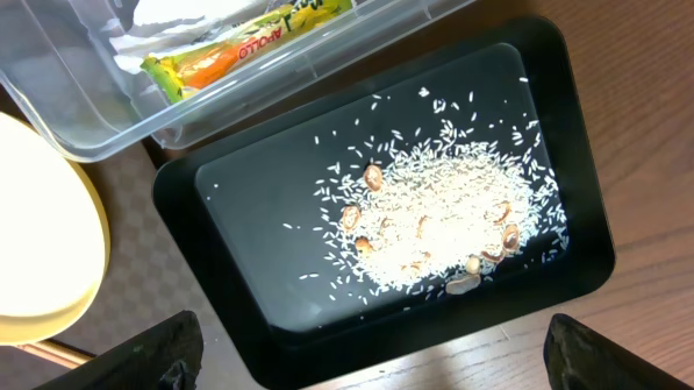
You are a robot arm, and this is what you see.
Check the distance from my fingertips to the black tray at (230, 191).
21.7 centimeters
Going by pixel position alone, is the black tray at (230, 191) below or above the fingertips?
above
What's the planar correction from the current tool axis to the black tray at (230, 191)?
10.4 centimeters to the left / 3.4 centimeters down
